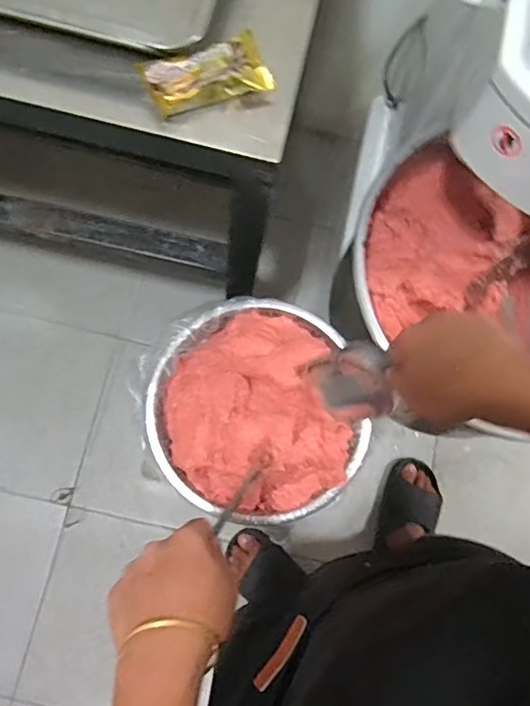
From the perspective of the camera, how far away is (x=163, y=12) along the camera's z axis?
960mm

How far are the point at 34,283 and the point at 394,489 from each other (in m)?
0.977

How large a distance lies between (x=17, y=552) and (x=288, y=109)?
1238mm

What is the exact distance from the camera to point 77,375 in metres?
1.293

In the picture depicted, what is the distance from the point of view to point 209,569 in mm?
424

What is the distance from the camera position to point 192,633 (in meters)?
0.379

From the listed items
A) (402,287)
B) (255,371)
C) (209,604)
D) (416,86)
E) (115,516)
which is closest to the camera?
(209,604)

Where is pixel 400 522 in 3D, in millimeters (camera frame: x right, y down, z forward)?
(302, 378, 1230)

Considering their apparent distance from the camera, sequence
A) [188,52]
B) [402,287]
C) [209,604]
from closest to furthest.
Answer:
[209,604] → [188,52] → [402,287]

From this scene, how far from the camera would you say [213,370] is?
0.685 meters

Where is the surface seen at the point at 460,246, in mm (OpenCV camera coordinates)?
(305, -167, 865)

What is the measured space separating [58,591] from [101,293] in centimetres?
66.8

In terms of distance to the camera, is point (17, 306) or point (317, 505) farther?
point (17, 306)

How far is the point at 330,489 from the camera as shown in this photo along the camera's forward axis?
704 mm

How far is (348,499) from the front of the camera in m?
1.254

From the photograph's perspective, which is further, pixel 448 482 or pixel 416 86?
pixel 448 482

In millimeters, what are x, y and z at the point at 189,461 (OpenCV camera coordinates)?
(-93, 135, 687)

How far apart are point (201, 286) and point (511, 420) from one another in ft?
3.129

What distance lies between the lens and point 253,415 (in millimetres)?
665

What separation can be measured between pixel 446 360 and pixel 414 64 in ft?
2.707

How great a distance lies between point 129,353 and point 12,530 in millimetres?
535

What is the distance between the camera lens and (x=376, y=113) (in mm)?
1182

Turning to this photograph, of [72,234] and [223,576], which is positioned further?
[72,234]
